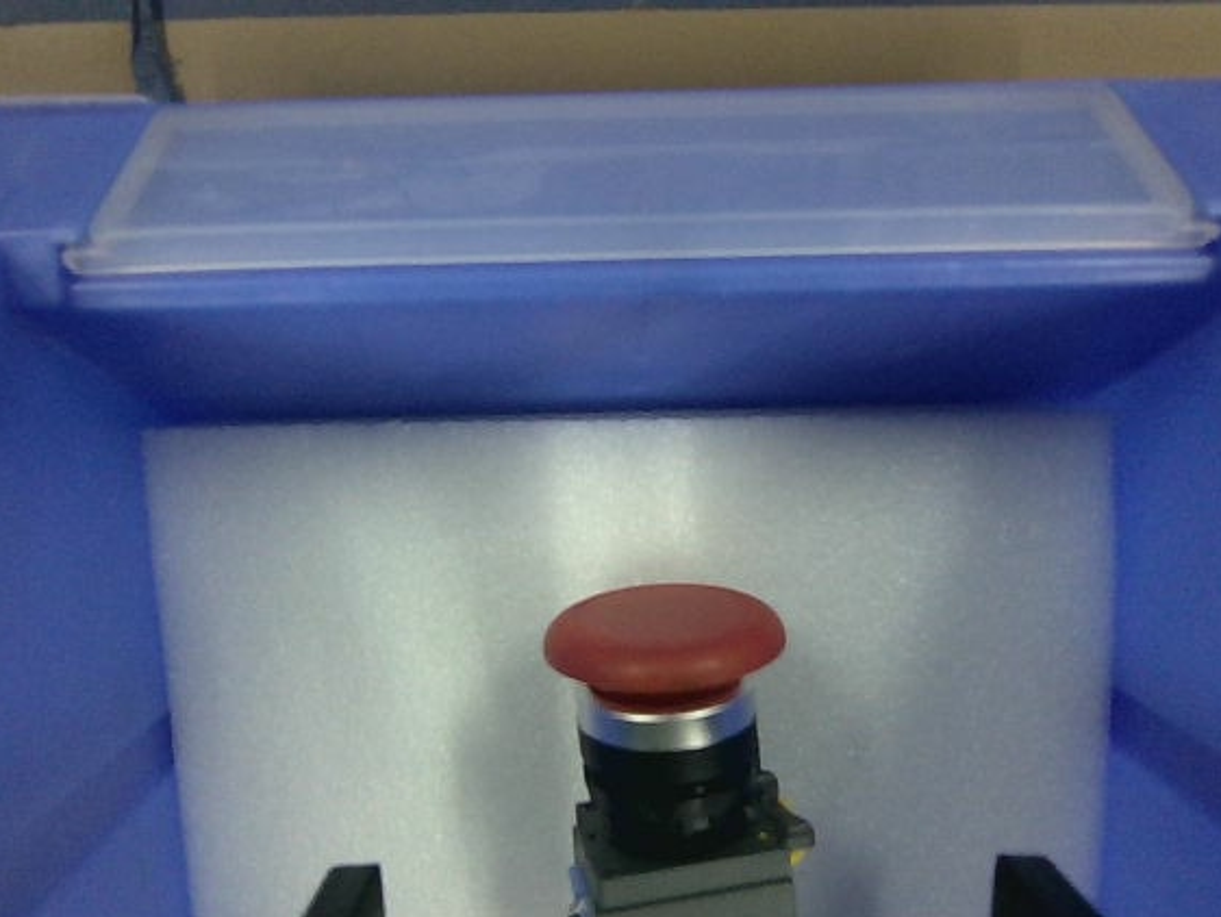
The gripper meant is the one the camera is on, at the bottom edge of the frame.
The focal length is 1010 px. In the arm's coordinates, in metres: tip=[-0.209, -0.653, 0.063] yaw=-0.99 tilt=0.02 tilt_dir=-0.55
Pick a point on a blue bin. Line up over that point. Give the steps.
Blue bin: pixel (16, 720)
Going straight down, the gripper lands at: (682, 885)
Error right in the picture ≈ -0.092 m
Error up in the picture ≈ 0.035 m
Picture right, in the arm's axes = (cos(yaw), sin(yaw)) = (cos(-0.99), sin(-0.99)) = (0.549, -0.836)
Picture up, in the arm's axes = (-sin(yaw), cos(yaw)) = (0.836, 0.549)
Move = error right × picture right + error up × picture up = -0.092 × (0.549, -0.836) + 0.035 × (0.836, 0.549) = (-0.021, 0.096) m
Target = tip + move = (-0.209, -0.653) + (-0.021, 0.096) = (-0.230, -0.557) m
Length of the move = √((-0.021)² + 0.096²) = 0.098 m
Lined up before the move (within 0.02 m)? 0.098 ≥ 0.02, so no
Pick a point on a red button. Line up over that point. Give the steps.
Red button: pixel (665, 720)
Going straight down, the gripper lands at: (682, 885)
Error right in the picture ≈ -0.003 m
Error up in the picture ≈ 0.027 m
Picture right, in the arm's axes = (cos(yaw), sin(yaw)) = (cos(-0.99), sin(-0.99)) = (0.549, -0.836)
Picture up, in the arm's axes = (-sin(yaw), cos(yaw)) = (0.836, 0.549)
Move = error right × picture right + error up × picture up = -0.003 × (0.549, -0.836) + 0.027 × (0.836, 0.549) = (0.021, 0.017) m
Target = tip + move = (-0.209, -0.653) + (0.021, 0.017) = (-0.188, -0.636) m
Length of the move = √(0.021² + 0.017²) = 0.027 m
Lined up before the move (within 0.02 m)? 0.027 ≥ 0.02, so no
